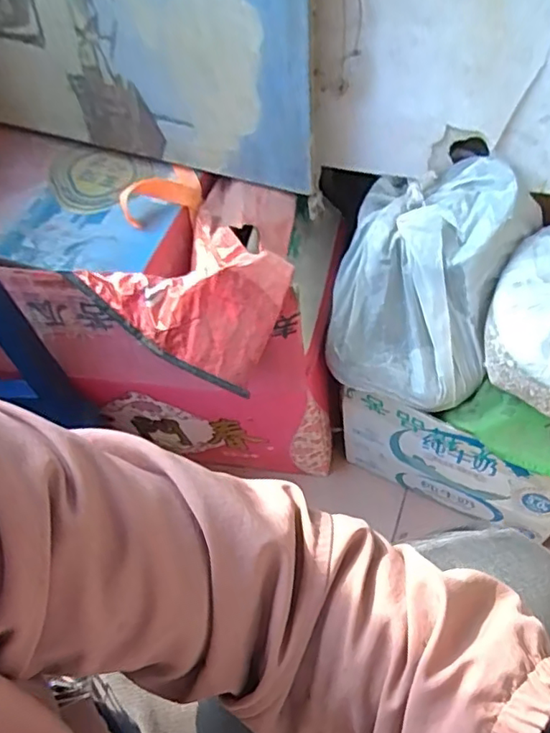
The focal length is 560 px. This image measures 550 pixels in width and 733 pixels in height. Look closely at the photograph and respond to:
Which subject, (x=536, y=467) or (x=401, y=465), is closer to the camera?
(x=536, y=467)

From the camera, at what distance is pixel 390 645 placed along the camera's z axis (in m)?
0.228

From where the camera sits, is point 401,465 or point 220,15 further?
point 401,465

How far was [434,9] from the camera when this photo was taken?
1.952 feet

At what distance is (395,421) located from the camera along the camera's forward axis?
71.4cm

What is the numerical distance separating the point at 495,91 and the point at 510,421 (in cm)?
31.8

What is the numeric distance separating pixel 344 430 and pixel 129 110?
42.8cm

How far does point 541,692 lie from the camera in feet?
0.653

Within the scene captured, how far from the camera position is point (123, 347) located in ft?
2.271

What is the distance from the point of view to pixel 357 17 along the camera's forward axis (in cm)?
63.0

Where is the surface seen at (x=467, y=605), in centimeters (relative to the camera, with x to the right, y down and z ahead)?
(9.2, 11.3, 23.7)

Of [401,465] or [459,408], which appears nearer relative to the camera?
[459,408]

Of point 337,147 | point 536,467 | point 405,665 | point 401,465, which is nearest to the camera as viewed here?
point 405,665

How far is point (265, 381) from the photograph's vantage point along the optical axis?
677mm

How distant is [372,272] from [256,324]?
14.6 centimetres

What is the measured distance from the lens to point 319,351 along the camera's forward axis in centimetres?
70.1

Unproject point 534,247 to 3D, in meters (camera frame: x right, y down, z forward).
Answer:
(0.283, -0.117, 0.624)

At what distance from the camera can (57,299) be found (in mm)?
670

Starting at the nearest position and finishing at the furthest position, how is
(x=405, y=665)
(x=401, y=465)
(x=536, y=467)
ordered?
1. (x=405, y=665)
2. (x=536, y=467)
3. (x=401, y=465)

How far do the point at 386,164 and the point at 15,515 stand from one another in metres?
0.594

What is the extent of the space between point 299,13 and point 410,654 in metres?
0.567

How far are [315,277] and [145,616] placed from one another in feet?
1.814

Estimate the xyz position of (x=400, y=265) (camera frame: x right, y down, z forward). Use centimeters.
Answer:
(14.0, -9.4, 63.8)
